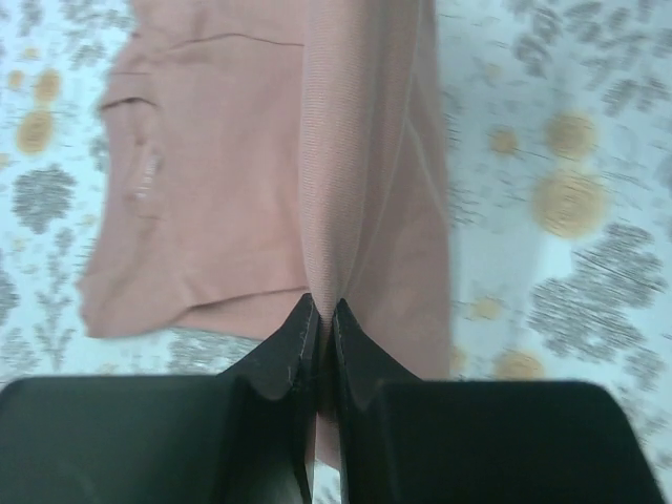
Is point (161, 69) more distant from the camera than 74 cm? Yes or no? No.
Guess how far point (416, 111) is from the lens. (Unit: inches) Approx. 8.3 in.
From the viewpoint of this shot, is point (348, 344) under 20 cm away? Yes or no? Yes.
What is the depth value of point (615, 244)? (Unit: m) Approx. 0.233 m.
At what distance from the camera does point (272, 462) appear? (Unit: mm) Approx. 55 mm.
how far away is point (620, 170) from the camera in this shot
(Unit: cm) Approx. 23.8 cm.
